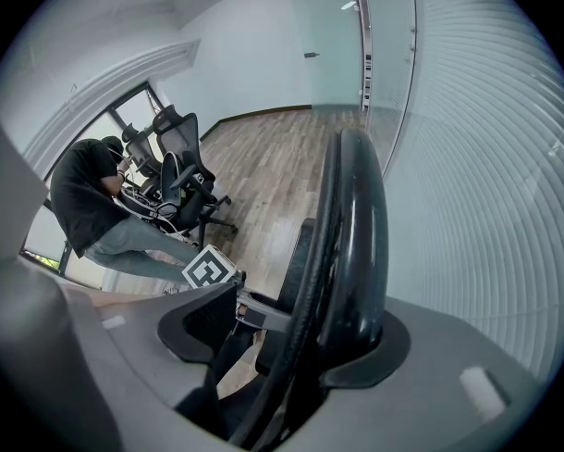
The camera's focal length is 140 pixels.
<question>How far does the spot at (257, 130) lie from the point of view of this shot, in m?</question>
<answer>Approx. 1.951 m.</answer>
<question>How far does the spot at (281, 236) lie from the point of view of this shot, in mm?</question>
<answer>Approx. 1082 mm.</answer>
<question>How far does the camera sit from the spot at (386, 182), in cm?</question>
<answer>Approx. 85.7 cm.</answer>
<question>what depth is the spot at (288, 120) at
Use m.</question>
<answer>Approx. 1.915 m.</answer>
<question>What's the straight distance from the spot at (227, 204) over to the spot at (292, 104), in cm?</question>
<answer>Approx. 212.2 cm.</answer>
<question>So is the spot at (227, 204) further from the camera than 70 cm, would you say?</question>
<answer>Yes.</answer>
